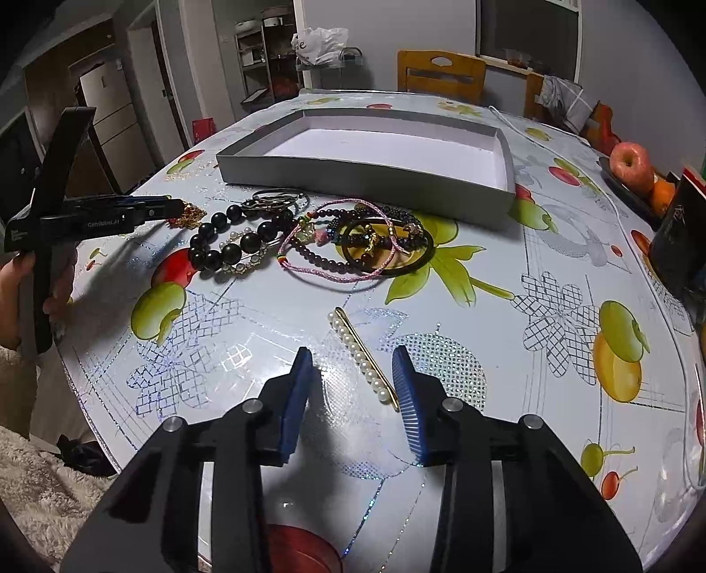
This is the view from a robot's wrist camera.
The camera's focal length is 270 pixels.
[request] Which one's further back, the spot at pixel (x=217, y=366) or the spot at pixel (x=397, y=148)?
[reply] The spot at pixel (x=397, y=148)
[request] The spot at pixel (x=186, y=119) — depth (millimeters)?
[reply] 1845 mm
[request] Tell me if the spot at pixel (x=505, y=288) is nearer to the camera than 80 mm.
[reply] No
